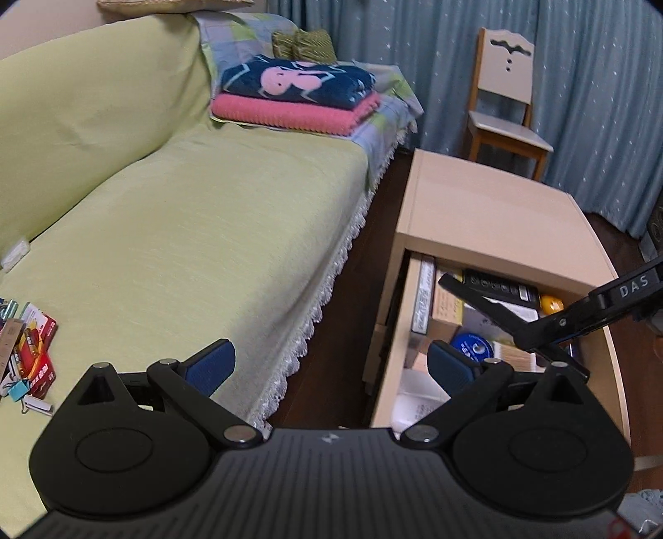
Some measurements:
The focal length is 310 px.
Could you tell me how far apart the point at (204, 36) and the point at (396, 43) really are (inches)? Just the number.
39.5
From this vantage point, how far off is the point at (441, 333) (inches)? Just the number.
14.9
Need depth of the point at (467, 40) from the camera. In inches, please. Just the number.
43.8
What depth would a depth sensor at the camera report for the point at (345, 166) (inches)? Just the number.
27.5
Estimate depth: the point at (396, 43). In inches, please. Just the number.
49.2
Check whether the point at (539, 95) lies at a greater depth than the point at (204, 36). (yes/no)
yes
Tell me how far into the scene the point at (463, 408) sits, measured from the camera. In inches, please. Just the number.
2.7
